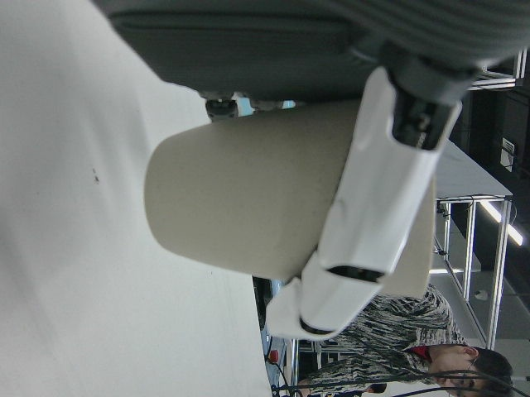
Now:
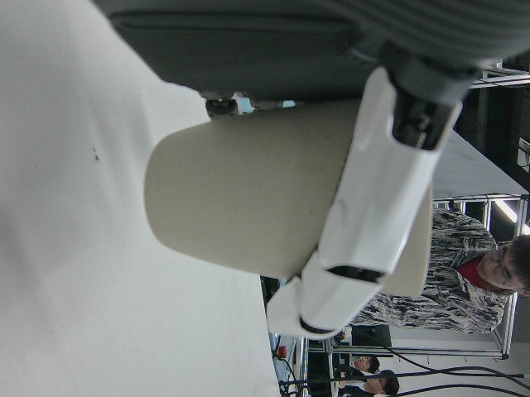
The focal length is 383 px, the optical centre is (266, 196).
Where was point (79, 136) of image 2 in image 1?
[77, 143]
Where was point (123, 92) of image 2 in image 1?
[120, 97]
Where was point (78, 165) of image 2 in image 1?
[76, 173]
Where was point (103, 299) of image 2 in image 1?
[102, 308]
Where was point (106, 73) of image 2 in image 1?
[103, 78]
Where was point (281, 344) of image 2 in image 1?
[272, 348]
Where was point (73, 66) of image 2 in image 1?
[71, 72]
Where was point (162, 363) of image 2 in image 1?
[159, 370]
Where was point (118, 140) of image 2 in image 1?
[116, 146]
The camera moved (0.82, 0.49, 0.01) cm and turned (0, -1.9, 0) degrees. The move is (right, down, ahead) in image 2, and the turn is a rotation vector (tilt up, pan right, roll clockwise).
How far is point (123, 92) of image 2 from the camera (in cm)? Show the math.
Same point in image 1: (120, 97)
Lens distortion: small
Corrected for the turn = (120, 97) rotated by (0, 1.9, 0) degrees = (134, 98)
Shift in x = 134 - 123 = 11 px
Pixels from centre = 134 - 266 = -132 px
Depth = (focal length * move right - pixels from centre * move ahead) / shift = (383 * 0.82 - (-132) * 0.01) / 11 = (314.06 - (-1.32)) / 11 = 315.38 / 11 = 28.7 cm
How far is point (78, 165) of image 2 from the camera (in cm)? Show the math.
Same point in image 1: (76, 173)
Lens distortion: small
Corrected for the turn = (76, 173) rotated by (0, 1.9, 0) degrees = (92, 173)
Shift in x = 92 - 78 = 14 px
Pixels from centre = 92 - 266 = -174 px
Depth = (focal length * move right - pixels from centre * move ahead) / shift = (383 * 0.82 - (-174) * 0.01) / 14 = (314.06 - (-1.74)) / 14 = 315.8 / 14 = 22.6 cm
